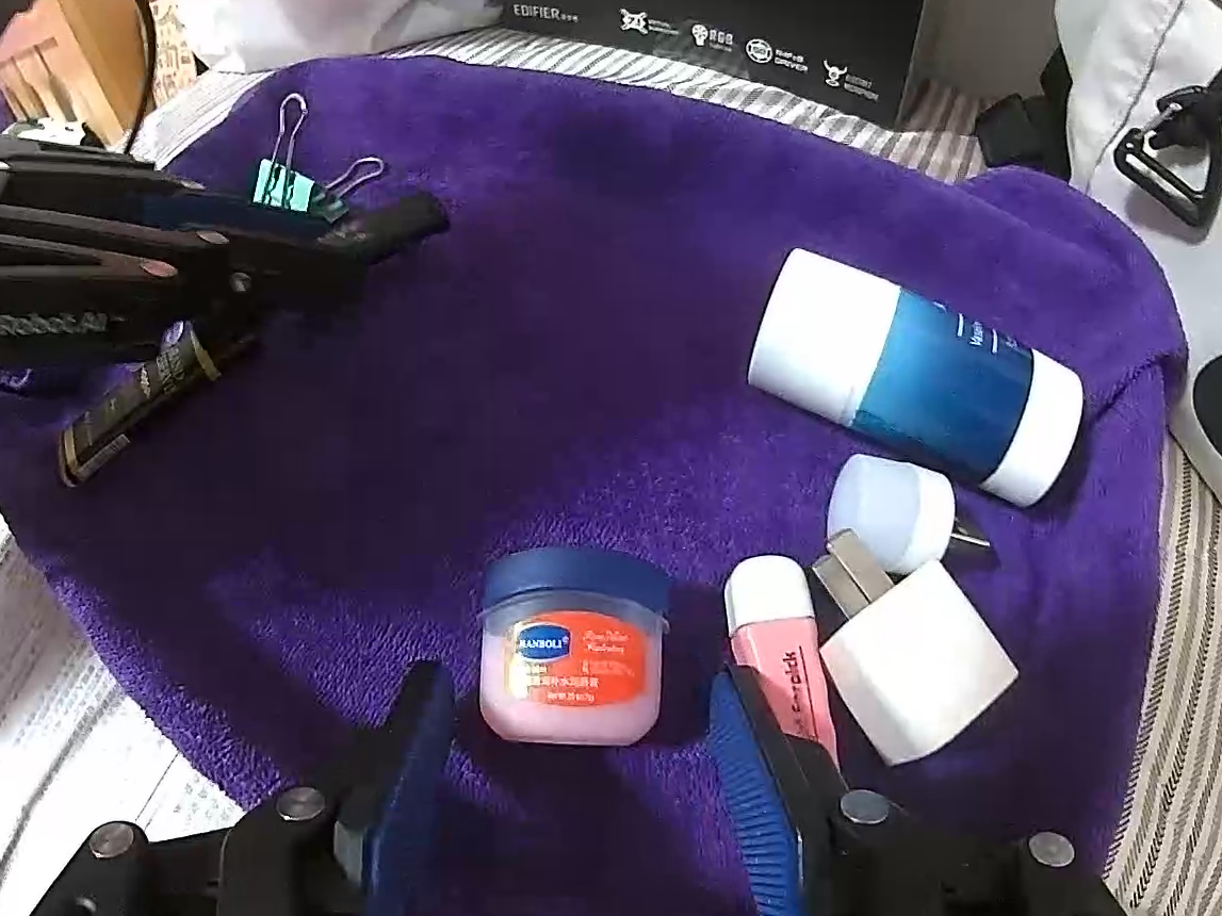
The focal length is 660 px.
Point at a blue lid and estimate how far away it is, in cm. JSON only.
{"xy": [543, 569], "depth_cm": 11.7}
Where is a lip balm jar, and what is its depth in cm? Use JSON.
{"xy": [572, 622], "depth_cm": 11.4}
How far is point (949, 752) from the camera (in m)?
0.114
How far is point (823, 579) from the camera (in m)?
0.118
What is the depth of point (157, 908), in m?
0.056
